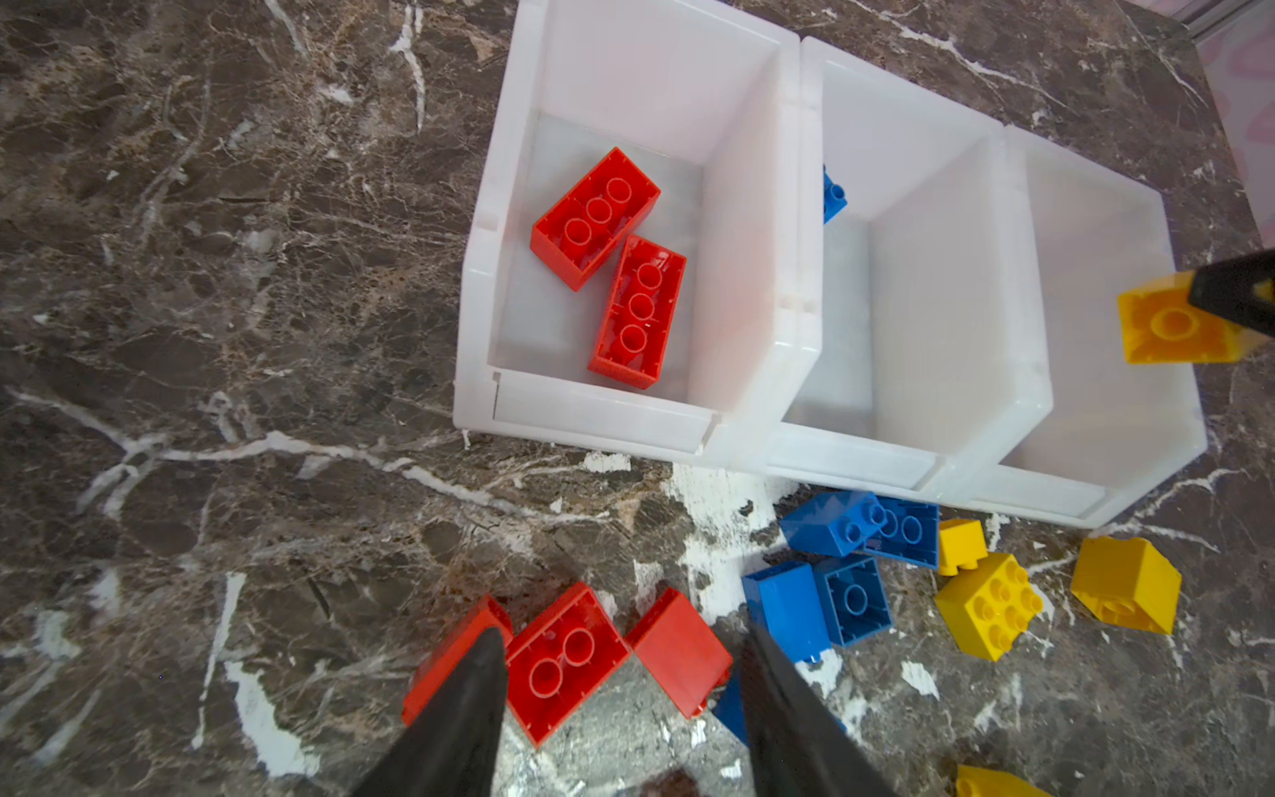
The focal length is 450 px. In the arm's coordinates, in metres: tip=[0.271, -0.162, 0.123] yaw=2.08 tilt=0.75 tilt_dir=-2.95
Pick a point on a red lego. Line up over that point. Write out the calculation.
Red lego: pixel (565, 656)
Where the gripper would land: (544, 581)
Error right in the picture ≈ 0.007 m
Error up in the picture ≈ -0.024 m
Picture right, in the arm's axes = (cos(yaw), sin(yaw)) = (cos(2.08), sin(2.08)) = (-0.487, 0.873)
Picture up, in the arm's axes = (-sin(yaw), cos(yaw)) = (-0.873, -0.487)
Move = error right × picture right + error up × picture up = 0.007 × (-0.487, 0.873) + (-0.024) × (-0.873, -0.487) = (0.018, 0.018) m
Goal = tip + move = (0.271, -0.162) + (0.018, 0.018) = (0.289, -0.144) m
Distance to move = √(0.018² + 0.018²) = 0.025 m
Lined up before the move (within 0.02 m)? 0.025 ≥ 0.02, so no
